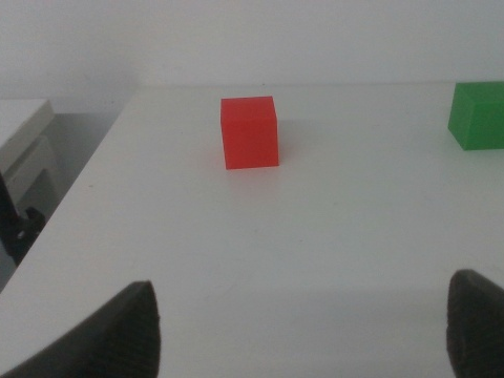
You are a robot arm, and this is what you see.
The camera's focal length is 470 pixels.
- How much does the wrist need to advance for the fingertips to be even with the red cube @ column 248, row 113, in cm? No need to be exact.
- roughly 34cm
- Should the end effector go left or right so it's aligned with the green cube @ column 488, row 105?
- right
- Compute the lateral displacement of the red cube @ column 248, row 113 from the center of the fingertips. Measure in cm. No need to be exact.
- left by 4cm
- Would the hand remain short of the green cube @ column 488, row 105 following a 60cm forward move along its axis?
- no
